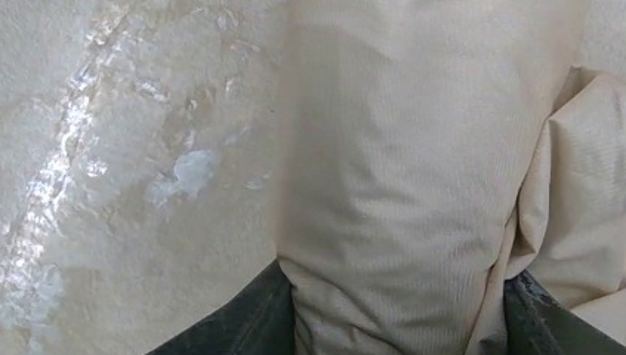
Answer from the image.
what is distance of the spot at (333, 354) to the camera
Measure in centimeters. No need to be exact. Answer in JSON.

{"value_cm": 11}

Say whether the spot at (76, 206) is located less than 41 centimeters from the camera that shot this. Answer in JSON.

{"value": true}

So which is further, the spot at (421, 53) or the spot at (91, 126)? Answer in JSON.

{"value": "spot at (91, 126)"}

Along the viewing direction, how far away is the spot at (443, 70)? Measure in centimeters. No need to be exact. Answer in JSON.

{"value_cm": 11}

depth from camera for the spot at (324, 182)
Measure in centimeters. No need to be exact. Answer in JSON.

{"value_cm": 11}

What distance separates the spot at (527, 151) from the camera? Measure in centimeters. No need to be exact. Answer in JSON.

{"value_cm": 11}

